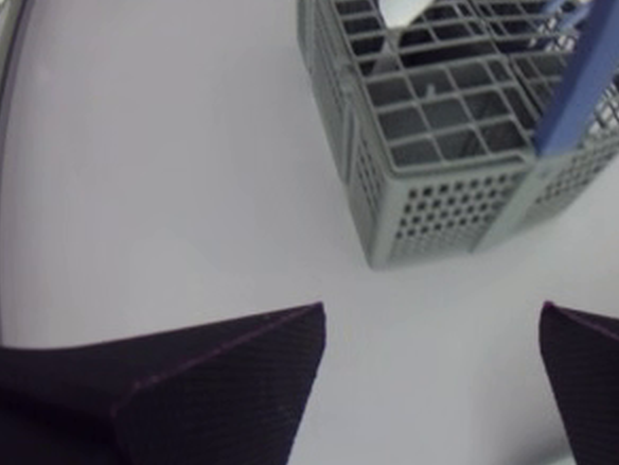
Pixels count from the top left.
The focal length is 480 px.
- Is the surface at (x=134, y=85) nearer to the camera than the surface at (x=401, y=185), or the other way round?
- the surface at (x=401, y=185)
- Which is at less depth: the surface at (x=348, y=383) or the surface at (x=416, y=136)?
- the surface at (x=416, y=136)
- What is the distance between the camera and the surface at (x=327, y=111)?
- 0.303 m
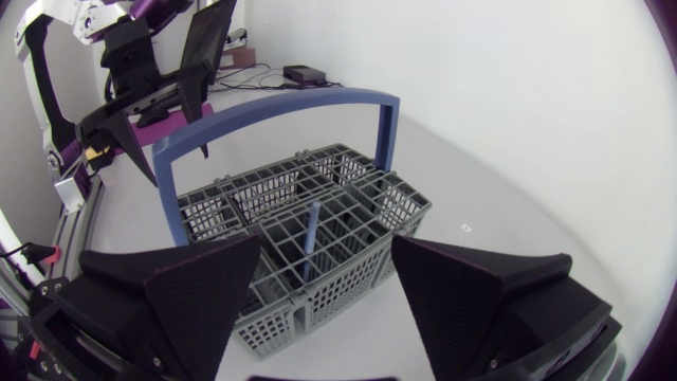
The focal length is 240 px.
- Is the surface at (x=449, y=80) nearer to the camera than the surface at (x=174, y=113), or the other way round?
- the surface at (x=449, y=80)
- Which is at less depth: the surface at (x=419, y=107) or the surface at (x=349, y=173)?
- the surface at (x=349, y=173)
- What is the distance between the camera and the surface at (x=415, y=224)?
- 0.227 m
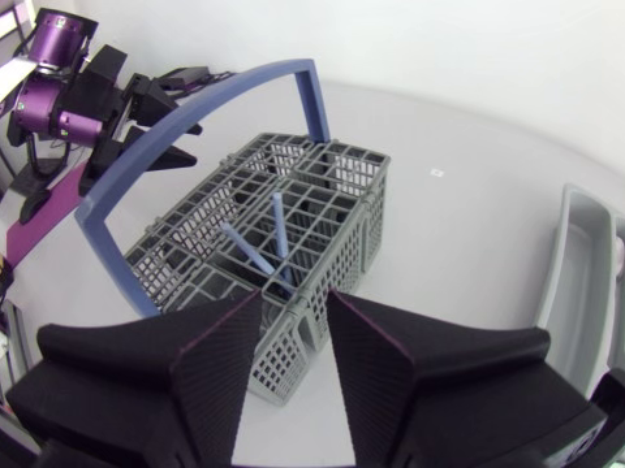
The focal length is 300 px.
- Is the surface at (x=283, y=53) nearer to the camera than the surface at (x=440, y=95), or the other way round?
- the surface at (x=440, y=95)
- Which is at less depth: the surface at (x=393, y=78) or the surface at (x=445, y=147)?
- the surface at (x=445, y=147)
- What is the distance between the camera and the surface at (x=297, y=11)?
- 0.615 m
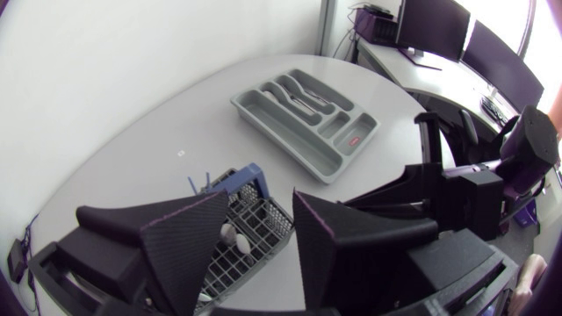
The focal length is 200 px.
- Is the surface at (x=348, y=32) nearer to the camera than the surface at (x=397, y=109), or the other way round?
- the surface at (x=397, y=109)
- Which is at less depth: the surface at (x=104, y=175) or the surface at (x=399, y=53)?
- the surface at (x=104, y=175)
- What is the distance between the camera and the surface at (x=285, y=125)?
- 0.550 m
